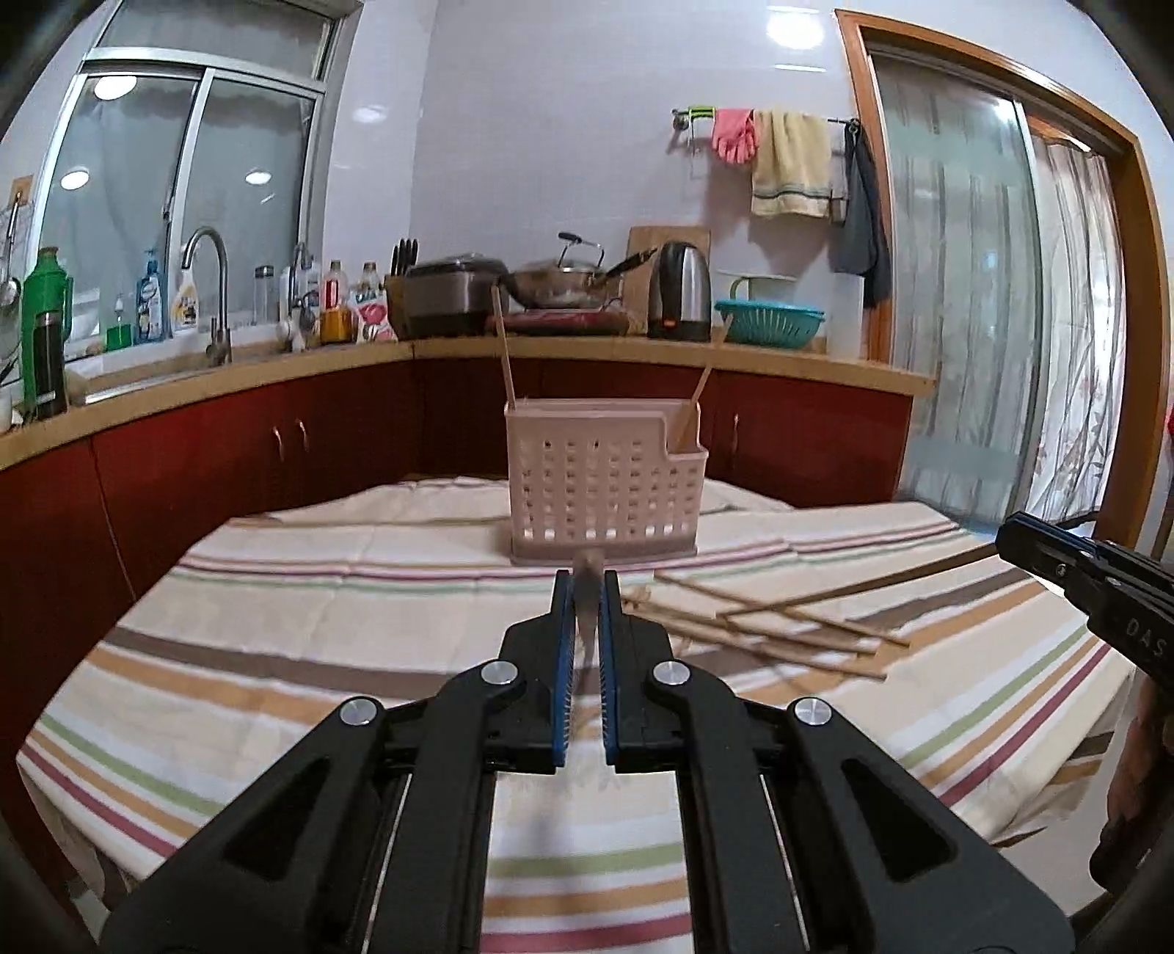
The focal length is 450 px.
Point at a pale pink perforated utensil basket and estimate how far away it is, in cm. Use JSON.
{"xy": [596, 478], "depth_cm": 39.5}
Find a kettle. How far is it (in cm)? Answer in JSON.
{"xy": [679, 289], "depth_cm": 89.7}
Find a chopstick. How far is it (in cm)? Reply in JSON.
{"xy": [687, 584], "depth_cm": 38.5}
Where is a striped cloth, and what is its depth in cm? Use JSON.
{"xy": [385, 591], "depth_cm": 36.2}
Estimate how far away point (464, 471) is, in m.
1.070
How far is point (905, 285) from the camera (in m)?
1.188
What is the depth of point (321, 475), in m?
0.807
